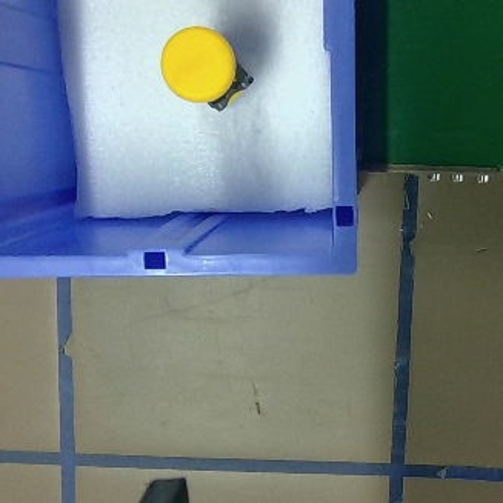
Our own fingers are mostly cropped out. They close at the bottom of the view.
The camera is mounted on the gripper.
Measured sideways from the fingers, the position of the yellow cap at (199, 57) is 0.090 m to the left.
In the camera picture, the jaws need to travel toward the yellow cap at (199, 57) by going up.
